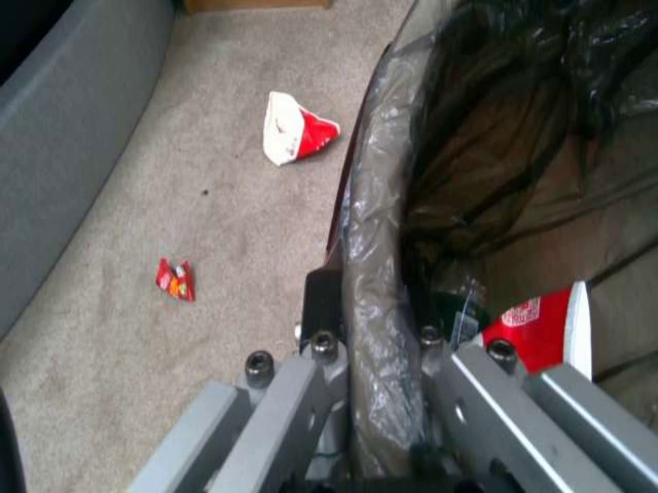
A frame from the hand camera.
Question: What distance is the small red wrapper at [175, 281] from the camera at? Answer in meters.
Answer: 0.572

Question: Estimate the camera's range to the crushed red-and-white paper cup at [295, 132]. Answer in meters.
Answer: 0.644

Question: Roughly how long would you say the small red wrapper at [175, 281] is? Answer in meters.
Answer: 0.068

